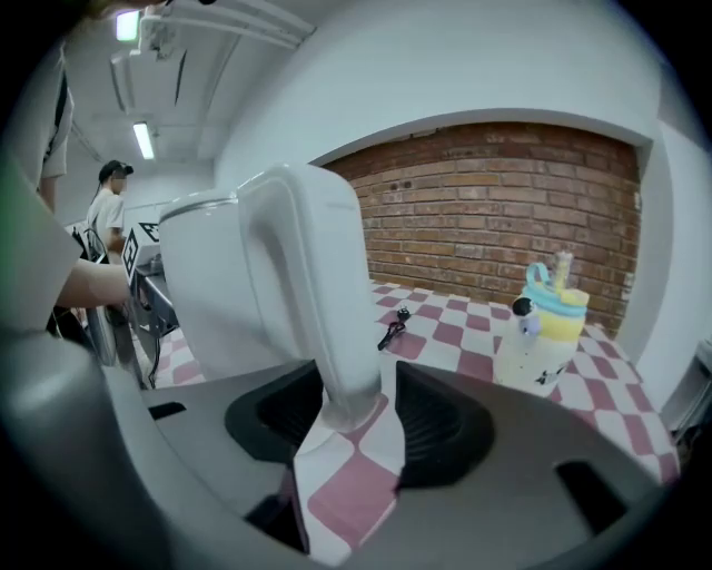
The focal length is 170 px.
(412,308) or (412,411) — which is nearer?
(412,411)

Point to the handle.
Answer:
(324, 302)

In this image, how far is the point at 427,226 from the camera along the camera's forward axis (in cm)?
68.7

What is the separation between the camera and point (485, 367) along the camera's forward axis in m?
0.236

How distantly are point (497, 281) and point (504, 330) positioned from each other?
1.057 feet

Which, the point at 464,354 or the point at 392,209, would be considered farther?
the point at 392,209

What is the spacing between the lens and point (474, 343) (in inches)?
11.97

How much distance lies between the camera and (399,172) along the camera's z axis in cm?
69.3

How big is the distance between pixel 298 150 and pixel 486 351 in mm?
1328

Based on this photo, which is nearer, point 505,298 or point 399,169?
point 505,298

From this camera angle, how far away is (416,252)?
29.46 inches

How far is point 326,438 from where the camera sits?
0.505 feet

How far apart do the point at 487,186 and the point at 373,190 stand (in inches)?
20.92

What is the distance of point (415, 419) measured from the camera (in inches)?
2.68

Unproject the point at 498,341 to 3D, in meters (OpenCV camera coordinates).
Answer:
(0.315, 0.129, 0.296)

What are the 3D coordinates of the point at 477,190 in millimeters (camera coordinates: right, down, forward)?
(469, -357, 521)

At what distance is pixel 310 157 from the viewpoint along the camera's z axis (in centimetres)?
83.7

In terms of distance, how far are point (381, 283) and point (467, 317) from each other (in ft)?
1.268
